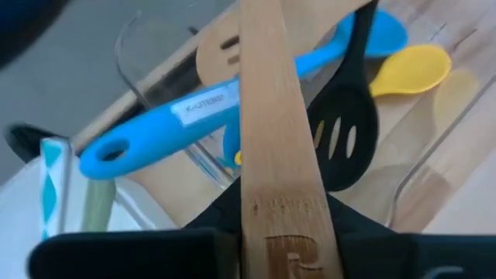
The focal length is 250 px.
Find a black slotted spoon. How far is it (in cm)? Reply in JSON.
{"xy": [346, 132], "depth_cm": 18.2}
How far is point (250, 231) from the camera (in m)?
0.065
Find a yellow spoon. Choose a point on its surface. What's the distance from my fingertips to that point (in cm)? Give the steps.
Where the fingertips would meet: pixel (273, 185), depth ≈ 11.0 cm
Yellow spoon: pixel (410, 70), depth ≈ 21.9 cm
Forward = object depth - fingertip depth = 21.9 - 11.0 = 10.9 cm
Right of the fingertips ≈ 13.1 cm
Down from the fingertips ≈ -8.2 cm
Total distance = √(forward² + right² + down²) = √(10.9² + 13.1² + (-8.2)²) = 18.9 cm
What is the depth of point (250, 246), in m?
0.062
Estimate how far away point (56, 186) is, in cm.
13.8
